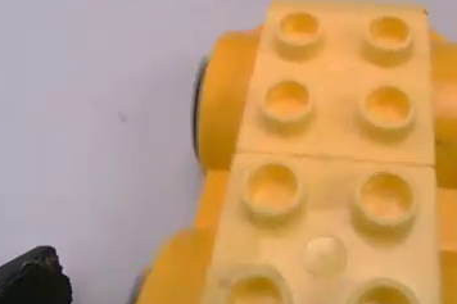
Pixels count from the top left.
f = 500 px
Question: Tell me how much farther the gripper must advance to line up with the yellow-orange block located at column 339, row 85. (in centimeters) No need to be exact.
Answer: 1 centimeter

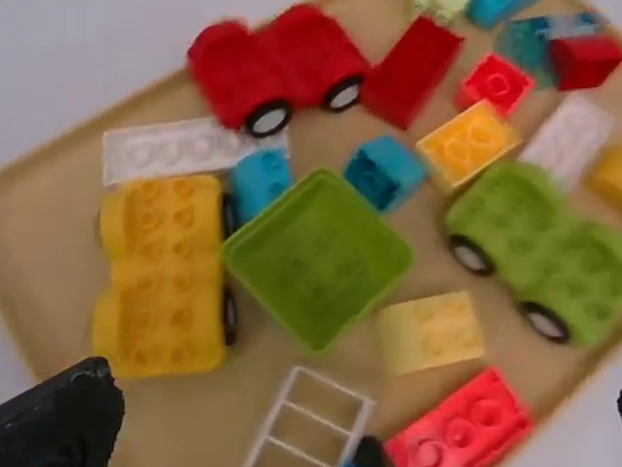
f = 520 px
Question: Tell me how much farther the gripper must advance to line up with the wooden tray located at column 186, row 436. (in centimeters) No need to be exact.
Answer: 10 centimeters

